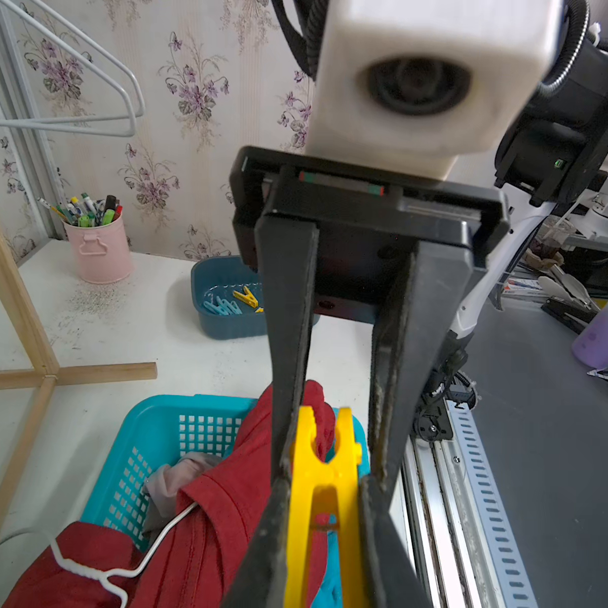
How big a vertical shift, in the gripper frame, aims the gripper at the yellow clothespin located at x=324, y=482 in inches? 0.3 inches up.
